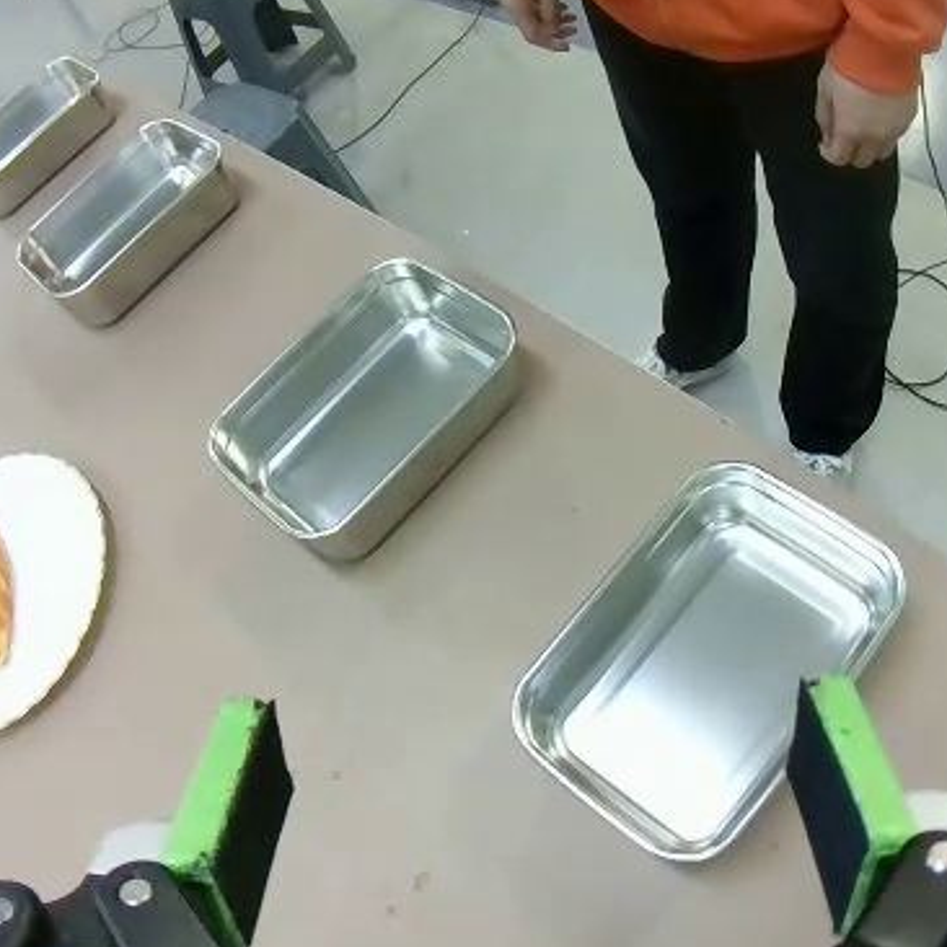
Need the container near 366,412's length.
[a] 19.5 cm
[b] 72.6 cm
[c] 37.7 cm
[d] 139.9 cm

a

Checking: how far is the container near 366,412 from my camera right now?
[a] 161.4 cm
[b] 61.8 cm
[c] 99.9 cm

b

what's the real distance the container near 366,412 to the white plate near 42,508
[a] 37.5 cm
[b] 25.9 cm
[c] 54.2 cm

b

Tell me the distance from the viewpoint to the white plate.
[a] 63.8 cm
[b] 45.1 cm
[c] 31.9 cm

a

